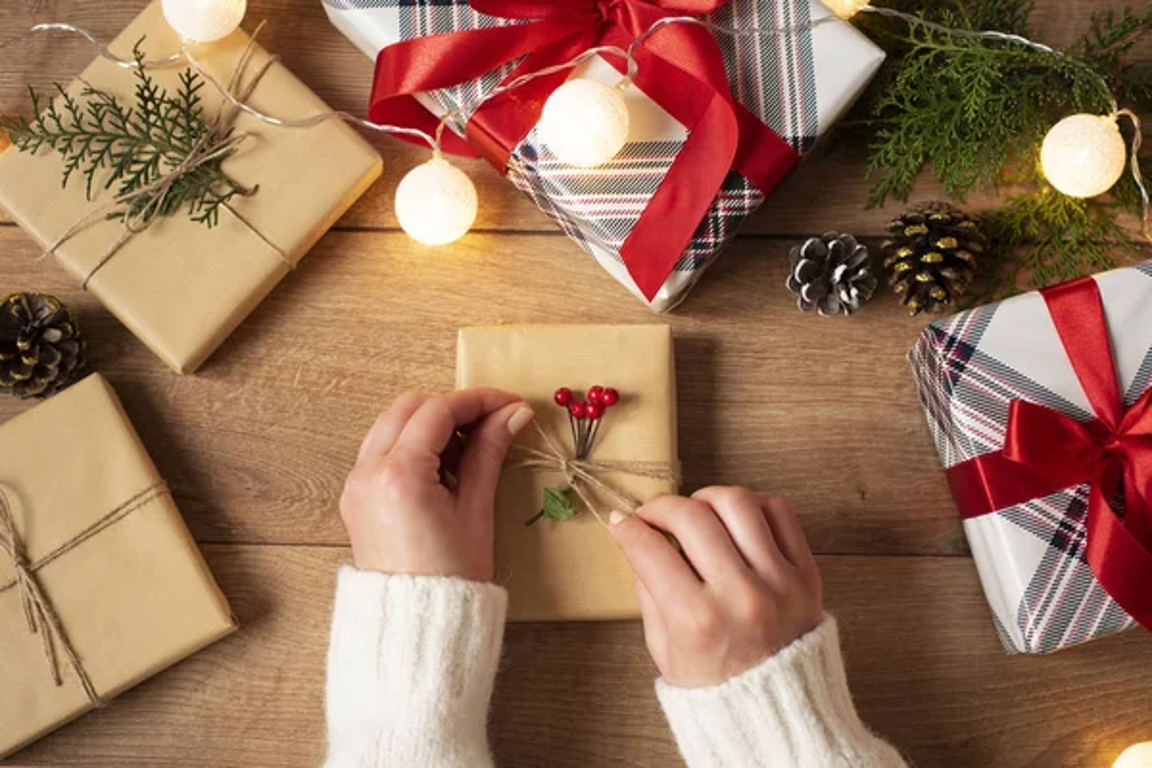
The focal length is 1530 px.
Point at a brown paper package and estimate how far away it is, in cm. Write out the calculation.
Position in the image: (626, 436)
Endpoints: (565, 617), (580, 329)
Span in pixels = √((580 − 565)² + (617 − 329)²) = 288 px
Real span ≈ 16.0 cm
Distance from the camera = focal length × real span / span in pixels = 1530 × 16.0 / 288 = 85.0 cm
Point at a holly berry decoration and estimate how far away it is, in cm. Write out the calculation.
Position in the image: (580, 442)
Endpoints: (550, 519), (598, 384)
Span in pixels = √((598 − 550)² + (519 − 384)²) = 143 px
Real span ≈ 7.8 cm
Distance from the camera = focal length × real span / span in pixels = 1530 × 7.8 / 143 = 83.5 cm
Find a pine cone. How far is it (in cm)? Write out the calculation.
Position in the image: (932, 256)
Endpoints: (911, 310), (951, 206)
Span in pixels = √((951 − 911)² + (310 − 206)²) = 111 px
Real span ≈ 6.2 cm
Distance from the camera = focal length × real span / span in pixels = 1530 × 6.2 / 111 = 85.5 cm
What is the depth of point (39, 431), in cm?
85.8
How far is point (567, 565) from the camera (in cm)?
84.1
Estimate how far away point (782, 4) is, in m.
0.822
